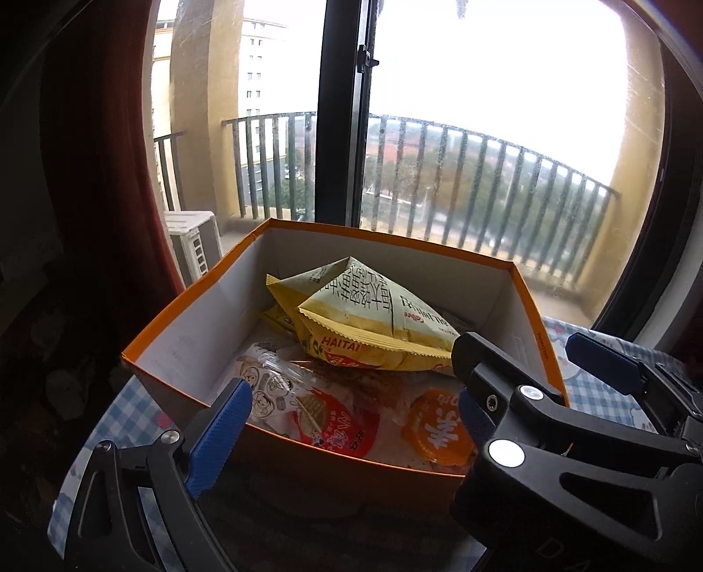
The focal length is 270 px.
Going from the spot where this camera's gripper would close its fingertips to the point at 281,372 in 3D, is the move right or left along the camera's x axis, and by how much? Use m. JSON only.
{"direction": "left", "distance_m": 0.057}

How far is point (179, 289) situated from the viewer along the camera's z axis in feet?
1.963

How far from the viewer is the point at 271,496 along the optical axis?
0.174 metres

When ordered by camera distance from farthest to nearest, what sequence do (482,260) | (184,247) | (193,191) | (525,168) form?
1. (193,191)
2. (184,247)
3. (525,168)
4. (482,260)

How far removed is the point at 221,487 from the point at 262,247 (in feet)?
0.831

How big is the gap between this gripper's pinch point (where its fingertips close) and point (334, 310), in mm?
50

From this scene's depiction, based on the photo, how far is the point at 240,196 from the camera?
2118 mm

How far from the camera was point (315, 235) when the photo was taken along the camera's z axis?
300mm

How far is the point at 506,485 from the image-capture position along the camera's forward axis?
3.5cm

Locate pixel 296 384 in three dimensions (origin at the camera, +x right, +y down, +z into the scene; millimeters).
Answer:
(-44, 58, 195)

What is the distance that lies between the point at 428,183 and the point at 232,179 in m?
2.173

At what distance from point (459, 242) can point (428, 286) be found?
33.3 centimetres

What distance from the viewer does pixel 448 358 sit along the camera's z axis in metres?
0.197

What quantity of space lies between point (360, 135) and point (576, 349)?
51.1 cm

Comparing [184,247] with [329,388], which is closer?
[329,388]

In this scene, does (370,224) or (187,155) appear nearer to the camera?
(370,224)

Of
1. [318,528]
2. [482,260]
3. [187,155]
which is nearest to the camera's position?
[318,528]

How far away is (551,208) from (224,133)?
233.3 cm

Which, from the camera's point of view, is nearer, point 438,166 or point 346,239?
point 346,239

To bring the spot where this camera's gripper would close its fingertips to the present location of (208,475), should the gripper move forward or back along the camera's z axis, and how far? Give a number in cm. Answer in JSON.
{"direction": "back", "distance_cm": 6.6}

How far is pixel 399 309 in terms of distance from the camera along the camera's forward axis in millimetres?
193

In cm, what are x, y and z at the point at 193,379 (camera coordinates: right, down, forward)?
(-14.3, 6.4, 20.3)

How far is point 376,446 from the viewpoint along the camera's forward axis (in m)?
0.185

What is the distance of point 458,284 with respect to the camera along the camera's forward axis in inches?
11.52

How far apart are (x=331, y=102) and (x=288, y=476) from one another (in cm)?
53.3

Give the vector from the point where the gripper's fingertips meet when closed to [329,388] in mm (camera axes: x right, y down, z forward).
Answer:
(-19, 28, 71)

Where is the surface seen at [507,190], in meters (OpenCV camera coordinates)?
(0.320, -0.245, 0.464)
